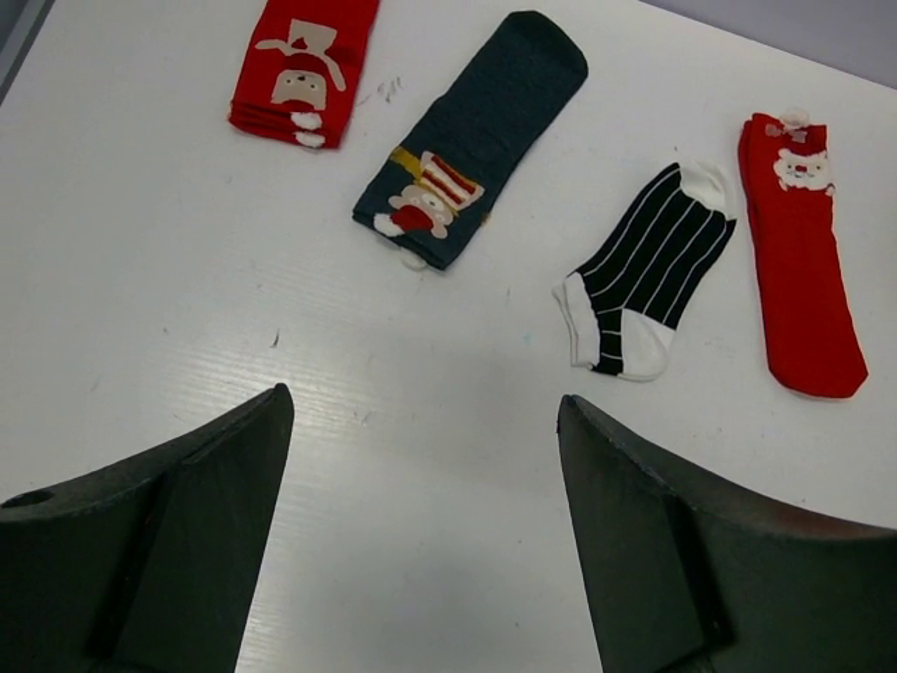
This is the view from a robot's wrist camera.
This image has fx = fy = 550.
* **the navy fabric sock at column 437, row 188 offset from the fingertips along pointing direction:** 260 mm
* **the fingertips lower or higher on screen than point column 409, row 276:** Lower
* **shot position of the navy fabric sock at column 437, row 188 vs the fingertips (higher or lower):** Higher
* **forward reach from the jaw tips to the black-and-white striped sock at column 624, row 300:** 203 mm
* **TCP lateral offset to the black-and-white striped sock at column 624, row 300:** Right by 136 mm
